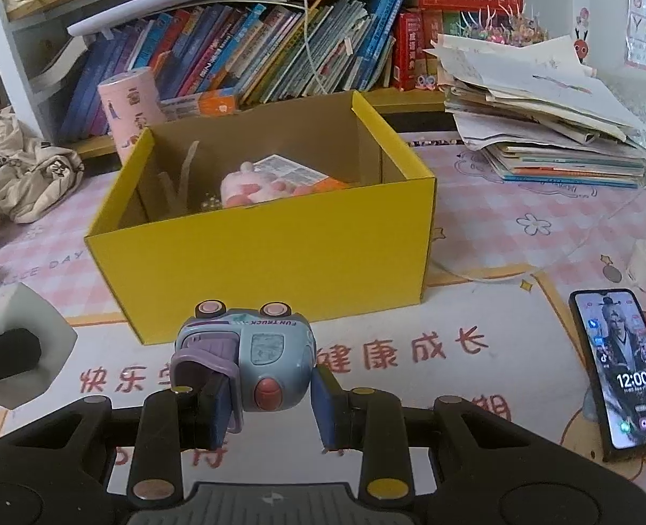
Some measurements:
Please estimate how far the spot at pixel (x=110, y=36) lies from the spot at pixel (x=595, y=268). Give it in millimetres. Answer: 751
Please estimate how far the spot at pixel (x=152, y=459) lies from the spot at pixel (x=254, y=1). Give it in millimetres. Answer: 656
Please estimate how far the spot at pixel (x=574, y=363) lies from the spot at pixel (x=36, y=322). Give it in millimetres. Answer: 363
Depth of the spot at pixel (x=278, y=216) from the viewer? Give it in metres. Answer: 0.254
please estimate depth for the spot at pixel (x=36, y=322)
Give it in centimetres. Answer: 13.8
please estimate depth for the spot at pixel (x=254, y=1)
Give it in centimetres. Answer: 53.1
